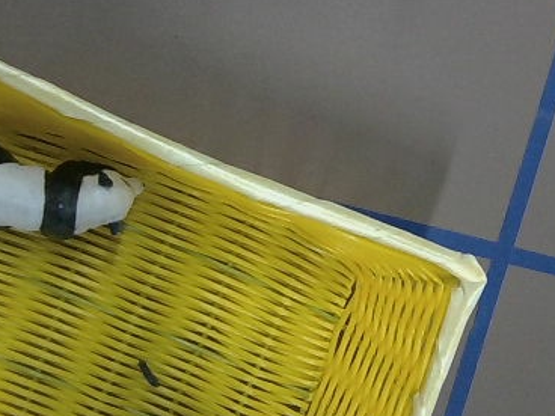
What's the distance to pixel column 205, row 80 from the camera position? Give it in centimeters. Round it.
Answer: 36 cm
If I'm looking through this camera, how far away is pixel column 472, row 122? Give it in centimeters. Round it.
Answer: 37 cm
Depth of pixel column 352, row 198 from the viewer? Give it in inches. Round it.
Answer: 15 in
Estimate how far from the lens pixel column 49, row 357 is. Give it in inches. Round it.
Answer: 14 in
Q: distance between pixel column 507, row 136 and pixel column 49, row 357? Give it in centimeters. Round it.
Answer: 27 cm
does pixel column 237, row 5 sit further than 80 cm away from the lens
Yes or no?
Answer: No
